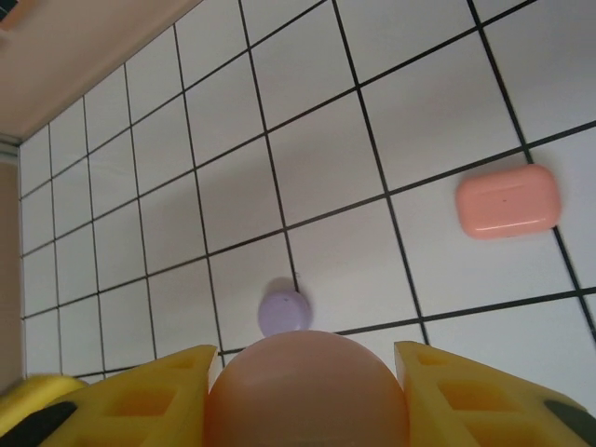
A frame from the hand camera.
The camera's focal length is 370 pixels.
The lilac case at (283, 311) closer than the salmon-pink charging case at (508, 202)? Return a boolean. False
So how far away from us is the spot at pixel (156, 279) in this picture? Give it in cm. Around 42.6 cm
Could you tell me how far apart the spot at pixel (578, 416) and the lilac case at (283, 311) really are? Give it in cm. Around 26.3 cm
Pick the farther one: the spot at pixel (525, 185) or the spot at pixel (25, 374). The spot at pixel (25, 374)
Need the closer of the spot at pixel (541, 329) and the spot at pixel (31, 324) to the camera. The spot at pixel (541, 329)
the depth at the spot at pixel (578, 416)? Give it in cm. Around 5.8 cm
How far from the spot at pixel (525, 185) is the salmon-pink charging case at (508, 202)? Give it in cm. Around 1.4 cm
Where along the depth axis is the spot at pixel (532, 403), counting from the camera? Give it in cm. Around 6.2 cm
